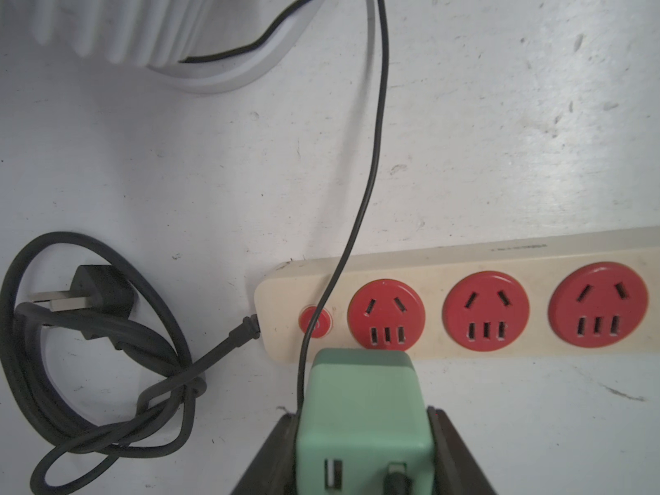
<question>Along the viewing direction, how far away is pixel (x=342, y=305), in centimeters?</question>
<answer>~13.5 cm</answer>
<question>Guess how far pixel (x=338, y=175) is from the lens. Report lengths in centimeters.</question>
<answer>~14.8 cm</answer>
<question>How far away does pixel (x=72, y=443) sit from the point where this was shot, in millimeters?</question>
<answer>~195 mm</answer>
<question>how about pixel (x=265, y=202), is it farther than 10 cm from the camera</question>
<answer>yes</answer>
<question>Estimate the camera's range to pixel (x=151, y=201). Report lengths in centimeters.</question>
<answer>~16.7 cm</answer>
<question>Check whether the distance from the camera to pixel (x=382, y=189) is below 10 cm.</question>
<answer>no</answer>
